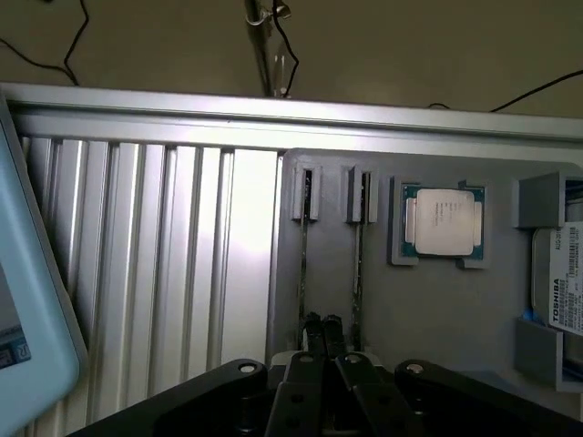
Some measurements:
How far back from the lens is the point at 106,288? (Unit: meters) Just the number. 0.243
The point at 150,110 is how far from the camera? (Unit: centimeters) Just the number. 24.6
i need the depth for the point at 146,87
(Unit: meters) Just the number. 1.092
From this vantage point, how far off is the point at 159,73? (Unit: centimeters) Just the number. 109.3
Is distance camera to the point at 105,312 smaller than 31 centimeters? Yes
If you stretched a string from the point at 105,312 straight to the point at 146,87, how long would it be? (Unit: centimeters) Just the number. 102.5
